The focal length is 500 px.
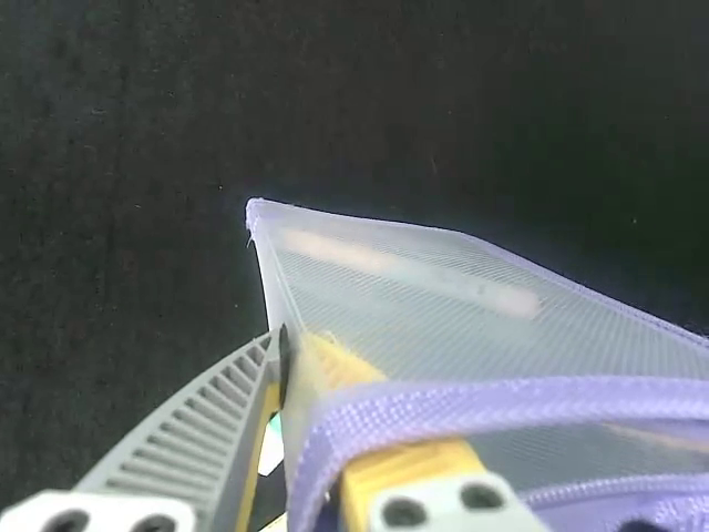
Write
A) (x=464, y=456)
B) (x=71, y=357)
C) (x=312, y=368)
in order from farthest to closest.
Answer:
(x=71, y=357) > (x=312, y=368) > (x=464, y=456)

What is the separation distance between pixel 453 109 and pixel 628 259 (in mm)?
145

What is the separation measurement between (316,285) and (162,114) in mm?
157

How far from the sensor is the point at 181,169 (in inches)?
11.48

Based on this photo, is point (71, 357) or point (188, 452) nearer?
point (188, 452)

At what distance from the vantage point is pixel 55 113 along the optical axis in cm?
28.7

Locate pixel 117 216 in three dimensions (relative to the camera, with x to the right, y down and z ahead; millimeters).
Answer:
(-127, -24, 287)

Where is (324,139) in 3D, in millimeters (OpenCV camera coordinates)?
(-11, -72, 301)

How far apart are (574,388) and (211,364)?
0.222m

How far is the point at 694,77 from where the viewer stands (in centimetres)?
32.7

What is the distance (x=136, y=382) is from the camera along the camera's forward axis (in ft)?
0.934

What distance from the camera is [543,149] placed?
31.4 cm

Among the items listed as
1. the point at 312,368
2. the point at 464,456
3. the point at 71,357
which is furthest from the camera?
the point at 71,357

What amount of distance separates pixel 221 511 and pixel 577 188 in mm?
299

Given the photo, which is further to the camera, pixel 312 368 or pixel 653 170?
pixel 653 170

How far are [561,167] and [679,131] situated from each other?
85mm

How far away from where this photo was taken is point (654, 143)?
0.322 m

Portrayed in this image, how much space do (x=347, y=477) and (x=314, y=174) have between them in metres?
0.232

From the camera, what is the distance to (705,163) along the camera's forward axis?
0.325m

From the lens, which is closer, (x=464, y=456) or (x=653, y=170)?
(x=464, y=456)

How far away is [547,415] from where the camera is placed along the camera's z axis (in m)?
0.104

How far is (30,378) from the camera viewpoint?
0.279 m

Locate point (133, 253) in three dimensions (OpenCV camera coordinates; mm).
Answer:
(-118, -3, 287)
